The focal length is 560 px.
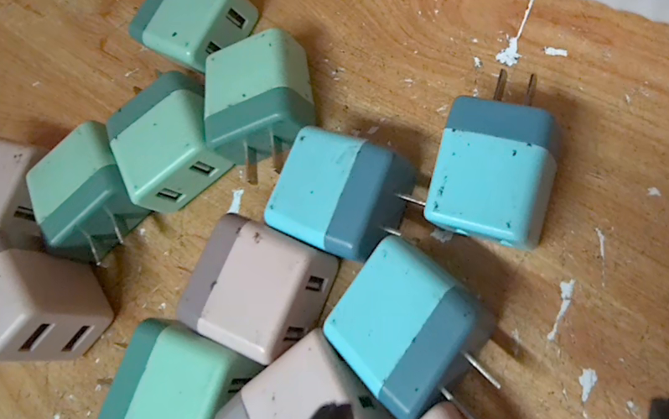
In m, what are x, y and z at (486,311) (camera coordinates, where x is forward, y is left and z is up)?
(0.198, -0.054, -0.033)

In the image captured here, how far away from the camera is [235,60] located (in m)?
0.267

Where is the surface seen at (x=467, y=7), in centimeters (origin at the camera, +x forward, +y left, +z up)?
(24.5, -6.0, 8.6)

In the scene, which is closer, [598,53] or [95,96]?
[598,53]

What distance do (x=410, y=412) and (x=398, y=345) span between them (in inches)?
0.76

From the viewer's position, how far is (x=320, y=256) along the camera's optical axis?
23.3 cm

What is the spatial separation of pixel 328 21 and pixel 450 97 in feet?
0.264

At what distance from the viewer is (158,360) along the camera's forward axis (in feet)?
0.810

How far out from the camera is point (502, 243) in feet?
0.648

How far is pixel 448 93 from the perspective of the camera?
239 mm

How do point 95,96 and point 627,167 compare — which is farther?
point 95,96

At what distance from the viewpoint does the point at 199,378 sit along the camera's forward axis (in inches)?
9.37

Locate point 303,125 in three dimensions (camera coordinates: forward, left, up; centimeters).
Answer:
(25.6, 1.1, 3.5)

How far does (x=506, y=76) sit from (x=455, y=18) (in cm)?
3.9

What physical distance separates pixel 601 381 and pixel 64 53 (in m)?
0.334

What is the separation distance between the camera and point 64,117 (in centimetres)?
35.5

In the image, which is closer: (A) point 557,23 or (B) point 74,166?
(A) point 557,23

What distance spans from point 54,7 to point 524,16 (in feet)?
0.968

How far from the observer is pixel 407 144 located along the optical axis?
244 millimetres

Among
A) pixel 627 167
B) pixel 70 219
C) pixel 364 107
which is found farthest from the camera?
pixel 70 219

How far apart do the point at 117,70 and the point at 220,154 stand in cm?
11.2

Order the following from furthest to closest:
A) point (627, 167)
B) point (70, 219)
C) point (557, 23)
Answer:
1. point (70, 219)
2. point (557, 23)
3. point (627, 167)

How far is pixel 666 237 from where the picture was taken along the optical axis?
181 mm
